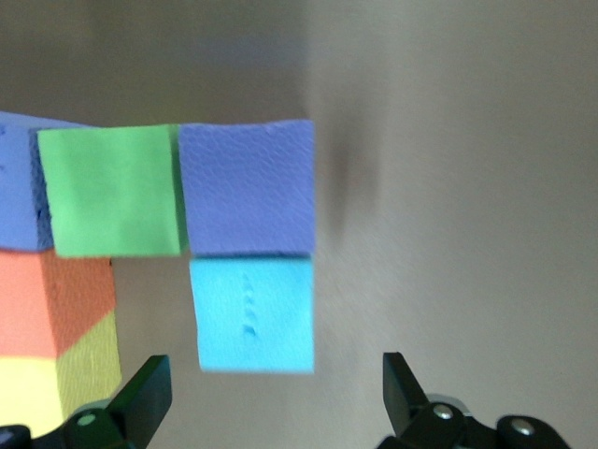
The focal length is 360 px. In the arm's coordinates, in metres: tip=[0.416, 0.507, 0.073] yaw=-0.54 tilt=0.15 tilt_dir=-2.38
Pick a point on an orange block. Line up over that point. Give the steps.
Orange block: at (54, 298)
Spot straight below the gripper: (280, 339)
Error right in the picture ≈ -0.115 m
Error up in the picture ≈ 0.019 m
Picture right, in the arm's axes = (cos(yaw), sin(yaw)) = (cos(-0.54), sin(-0.54)) = (0.858, -0.514)
Picture up, in the arm's axes = (-sin(yaw), cos(yaw)) = (0.514, 0.858)
Move = error right · picture right + error up · picture up = -0.115 · (0.858, -0.514) + 0.019 · (0.514, 0.858) = (-0.089, 0.075) m
Goal = tip + move = (0.416, 0.507) + (-0.089, 0.075) = (0.327, 0.582) m
Distance to move = √((-0.089)² + 0.075²) = 0.116 m
Lined up before the move (within 0.02 m)? 0.116 ≥ 0.02, so no
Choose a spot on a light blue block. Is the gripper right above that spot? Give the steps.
Light blue block: at (254, 301)
Spot straight below the gripper: (280, 339)
Error right in the picture ≈ -0.012 m
Error up in the picture ≈ 0.021 m
Picture right, in the arm's axes = (cos(yaw), sin(yaw)) = (cos(-0.54), sin(-0.54)) = (0.858, -0.514)
Picture up, in the arm's axes = (-sin(yaw), cos(yaw)) = (0.514, 0.858)
Move = error right · picture right + error up · picture up = -0.012 · (0.858, -0.514) + 0.021 · (0.514, 0.858) = (0.000, 0.024) m
Goal = tip + move = (0.416, 0.507) + (0.000, 0.024) = (0.416, 0.531) m
Distance to move = √(0.000² + 0.024²) = 0.024 m
Lined up (within 0.02 m)? 0.024 ≥ 0.02, so no
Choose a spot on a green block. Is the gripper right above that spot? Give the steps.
Green block: at (113, 178)
Spot straight below the gripper: (280, 339)
Error right in the picture ≈ -0.072 m
Error up in the picture ≈ 0.081 m
Picture right, in the arm's axes = (cos(yaw), sin(yaw)) = (cos(-0.54), sin(-0.54)) = (0.858, -0.514)
Picture up, in the arm's axes = (-sin(yaw), cos(yaw)) = (0.514, 0.858)
Move = error right · picture right + error up · picture up = -0.072 · (0.858, -0.514) + 0.081 · (0.514, 0.858) = (-0.020, 0.107) m
Goal = tip + move = (0.416, 0.507) + (-0.020, 0.107) = (0.396, 0.614) m
Distance to move = √((-0.020)² + 0.107²) = 0.109 m
Lined up (within 0.02 m)? 0.109 ≥ 0.02, so no
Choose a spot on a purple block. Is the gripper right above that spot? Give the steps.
Purple block: at (248, 173)
Spot straight below the gripper: (280, 339)
Error right in the picture ≈ -0.012 m
Error up in the picture ≈ 0.082 m
Picture right, in the arm's axes = (cos(yaw), sin(yaw)) = (cos(-0.54), sin(-0.54)) = (0.858, -0.514)
Picture up, in the arm's axes = (-sin(yaw), cos(yaw)) = (0.514, 0.858)
Move = error right · picture right + error up · picture up = -0.012 · (0.858, -0.514) + 0.082 · (0.514, 0.858) = (0.032, 0.077) m
Goal = tip + move = (0.416, 0.507) + (0.032, 0.077) = (0.448, 0.584) m
Distance to move = √(0.032² + 0.077²) = 0.083 m
Lined up (within 0.02 m)? 0.083 ≥ 0.02, so no
